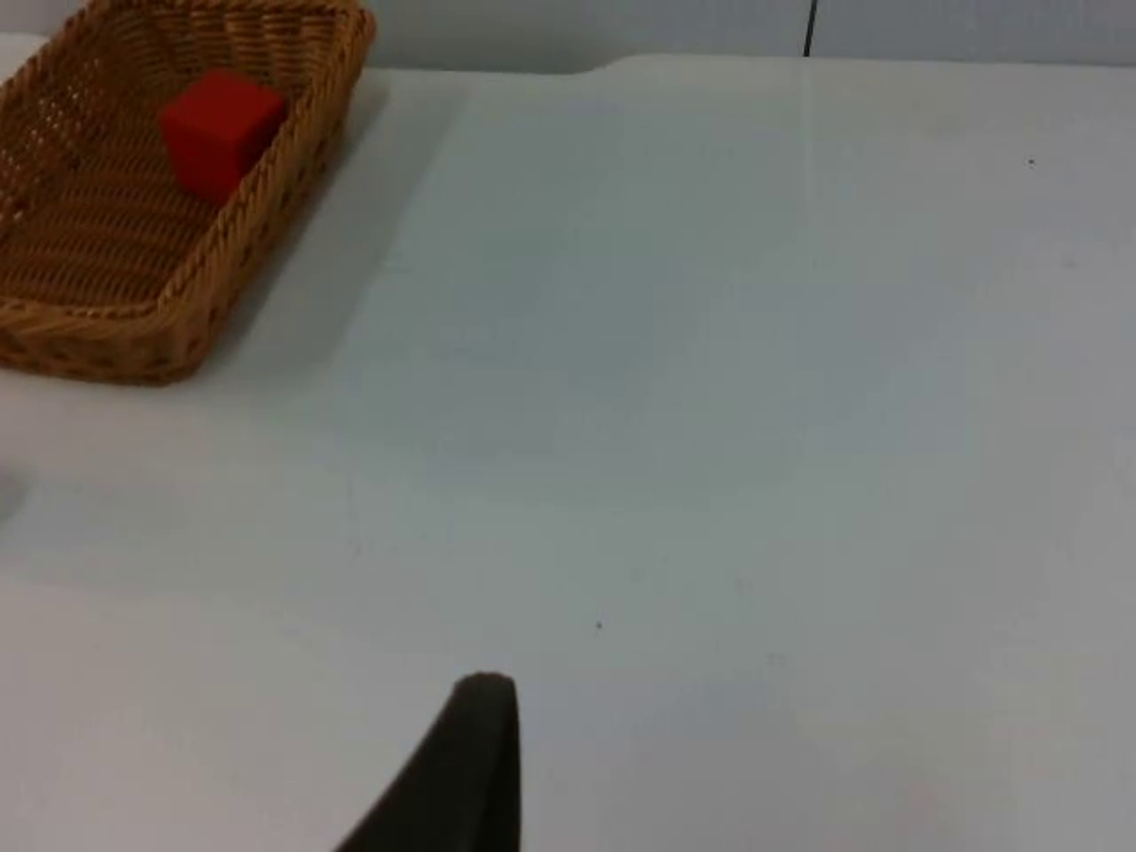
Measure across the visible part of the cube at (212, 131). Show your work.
Physical size ≈ 7.1 cm
Edges: (175, 179), (252, 81)
Size in the image = sqrt((252 - 175)^2 + (179 - 81)^2) = 125 px
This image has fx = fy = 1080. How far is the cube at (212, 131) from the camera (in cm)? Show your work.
Distance from the camera = focal length * physical size / size in the image = 1080 * 7.1 / 125 = 61.3 cm
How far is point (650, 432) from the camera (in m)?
0.513
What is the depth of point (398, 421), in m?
0.523
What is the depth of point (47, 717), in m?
0.429
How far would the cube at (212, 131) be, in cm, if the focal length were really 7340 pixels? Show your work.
Distance from the camera = focal length * physical size / size in the image = 7340 * 7.1 / 125 = 416.9 cm
